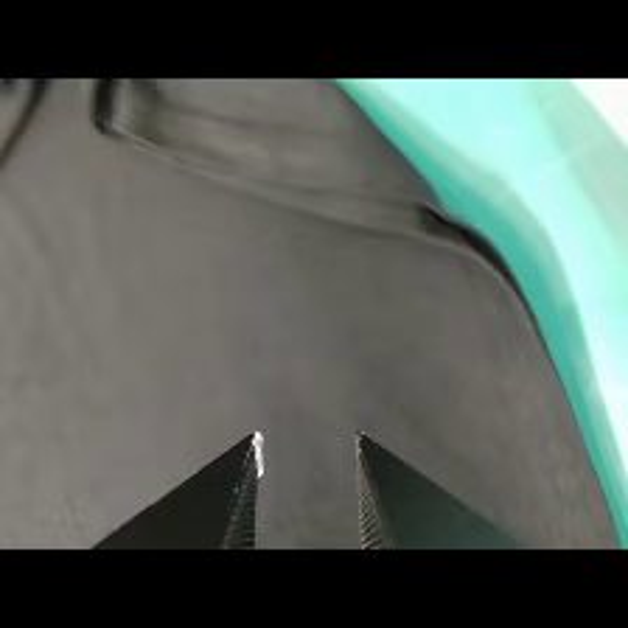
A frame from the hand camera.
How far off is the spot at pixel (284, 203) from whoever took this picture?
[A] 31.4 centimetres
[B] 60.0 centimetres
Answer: A
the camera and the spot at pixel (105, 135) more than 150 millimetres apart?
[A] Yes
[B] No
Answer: A
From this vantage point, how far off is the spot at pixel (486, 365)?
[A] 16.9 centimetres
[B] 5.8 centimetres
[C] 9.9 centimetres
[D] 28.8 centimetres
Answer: D
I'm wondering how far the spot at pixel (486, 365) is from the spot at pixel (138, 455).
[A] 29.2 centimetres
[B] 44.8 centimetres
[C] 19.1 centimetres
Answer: C
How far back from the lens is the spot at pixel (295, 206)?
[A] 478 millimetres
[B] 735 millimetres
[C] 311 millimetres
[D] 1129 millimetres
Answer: C
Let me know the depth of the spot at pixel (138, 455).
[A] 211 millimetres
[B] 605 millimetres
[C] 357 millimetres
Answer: C
